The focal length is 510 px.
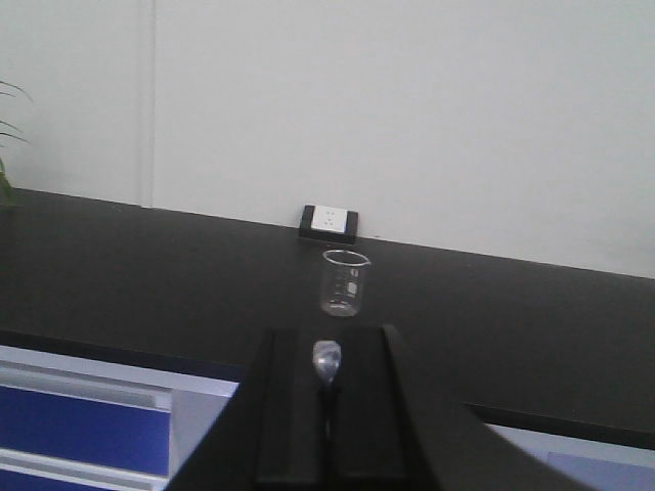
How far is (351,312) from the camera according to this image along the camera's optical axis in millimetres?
838

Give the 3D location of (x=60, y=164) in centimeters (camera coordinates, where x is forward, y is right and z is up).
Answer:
(138.8, -72.8, 18.1)

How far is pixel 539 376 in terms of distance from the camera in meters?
0.721

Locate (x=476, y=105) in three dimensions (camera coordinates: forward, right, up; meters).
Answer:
(1.251, 0.371, 0.309)

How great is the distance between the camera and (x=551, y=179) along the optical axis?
1.281m

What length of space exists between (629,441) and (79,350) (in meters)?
0.728

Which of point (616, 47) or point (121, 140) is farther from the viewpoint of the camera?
point (121, 140)

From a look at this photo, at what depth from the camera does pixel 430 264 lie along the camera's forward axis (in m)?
1.188

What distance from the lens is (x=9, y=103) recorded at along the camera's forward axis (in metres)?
1.357

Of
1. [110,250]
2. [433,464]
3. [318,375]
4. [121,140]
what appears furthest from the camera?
[121,140]

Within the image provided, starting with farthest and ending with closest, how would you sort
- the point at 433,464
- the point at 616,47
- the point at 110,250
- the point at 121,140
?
the point at 121,140 > the point at 616,47 > the point at 110,250 > the point at 433,464

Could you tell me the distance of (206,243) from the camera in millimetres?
1134

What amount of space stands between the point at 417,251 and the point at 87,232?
2.556ft

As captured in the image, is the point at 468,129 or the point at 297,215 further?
the point at 297,215

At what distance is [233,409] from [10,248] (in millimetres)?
1076

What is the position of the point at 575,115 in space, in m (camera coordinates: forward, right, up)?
(1.237, 0.609, 0.282)

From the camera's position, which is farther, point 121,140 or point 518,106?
point 121,140

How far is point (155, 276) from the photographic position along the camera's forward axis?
3.021 ft

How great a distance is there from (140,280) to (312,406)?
87.5 centimetres

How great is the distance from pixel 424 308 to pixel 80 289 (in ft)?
1.930

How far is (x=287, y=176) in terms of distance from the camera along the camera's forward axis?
1339mm

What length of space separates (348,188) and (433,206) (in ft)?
0.748

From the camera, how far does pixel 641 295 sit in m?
1.145
